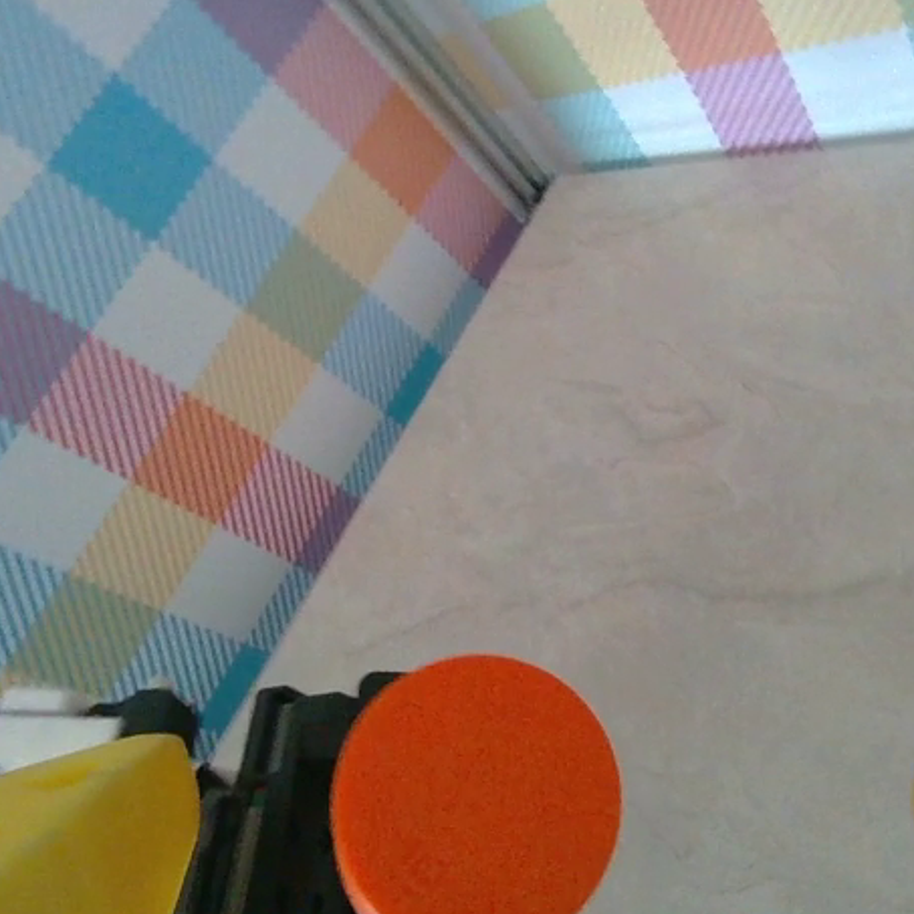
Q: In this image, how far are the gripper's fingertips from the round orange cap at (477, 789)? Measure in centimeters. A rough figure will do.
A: approx. 5cm
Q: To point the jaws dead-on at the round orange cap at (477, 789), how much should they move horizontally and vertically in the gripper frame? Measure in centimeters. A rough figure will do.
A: 1cm left; 4cm down
